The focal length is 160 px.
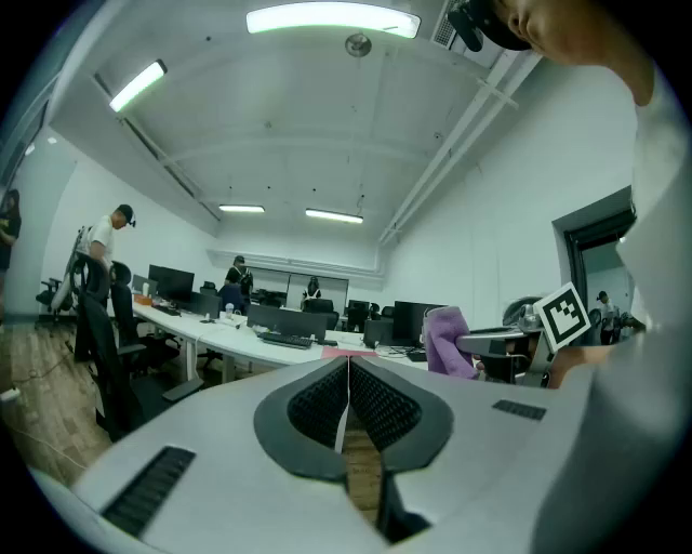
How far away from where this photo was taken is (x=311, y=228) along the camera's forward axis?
4.611m

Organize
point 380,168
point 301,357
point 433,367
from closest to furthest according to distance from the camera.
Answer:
point 433,367 < point 301,357 < point 380,168

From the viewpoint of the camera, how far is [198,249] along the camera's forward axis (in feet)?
11.975

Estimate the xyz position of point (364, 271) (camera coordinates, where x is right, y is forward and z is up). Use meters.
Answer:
(0.471, 4.331, 0.140)

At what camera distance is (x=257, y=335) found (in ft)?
3.839

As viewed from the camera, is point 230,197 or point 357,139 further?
point 230,197

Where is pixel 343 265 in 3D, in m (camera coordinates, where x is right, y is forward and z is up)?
(-0.103, 4.191, 0.275)

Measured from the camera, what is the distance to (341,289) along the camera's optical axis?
4.789 m

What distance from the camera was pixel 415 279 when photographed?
2.809 meters

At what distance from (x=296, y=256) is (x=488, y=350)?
182.87 inches

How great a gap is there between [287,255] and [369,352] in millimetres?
3883

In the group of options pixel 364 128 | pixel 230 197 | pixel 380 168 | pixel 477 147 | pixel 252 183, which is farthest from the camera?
pixel 230 197

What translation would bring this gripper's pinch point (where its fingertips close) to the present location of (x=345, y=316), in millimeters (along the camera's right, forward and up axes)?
(-56, 4056, -995)

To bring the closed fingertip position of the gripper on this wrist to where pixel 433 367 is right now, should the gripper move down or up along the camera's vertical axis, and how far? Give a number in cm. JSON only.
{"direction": "down", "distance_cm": 10.1}

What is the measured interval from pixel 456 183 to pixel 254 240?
198.34 inches

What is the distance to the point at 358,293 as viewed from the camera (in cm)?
467.2

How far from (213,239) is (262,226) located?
1693mm

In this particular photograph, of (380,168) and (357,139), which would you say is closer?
(357,139)

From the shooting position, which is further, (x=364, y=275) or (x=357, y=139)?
(x=364, y=275)

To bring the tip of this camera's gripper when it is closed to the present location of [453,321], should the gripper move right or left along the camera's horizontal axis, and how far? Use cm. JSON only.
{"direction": "right", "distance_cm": 16.3}

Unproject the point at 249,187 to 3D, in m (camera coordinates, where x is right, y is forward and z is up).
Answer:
(-2.324, 3.255, 2.103)

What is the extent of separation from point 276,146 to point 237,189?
185.2 centimetres

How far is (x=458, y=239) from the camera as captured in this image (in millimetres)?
1761

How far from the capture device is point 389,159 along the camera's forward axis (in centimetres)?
233.8

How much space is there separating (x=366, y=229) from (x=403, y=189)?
73.55 inches

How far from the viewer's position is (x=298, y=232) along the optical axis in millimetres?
4583

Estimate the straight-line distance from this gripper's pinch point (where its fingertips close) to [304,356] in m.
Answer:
1.079
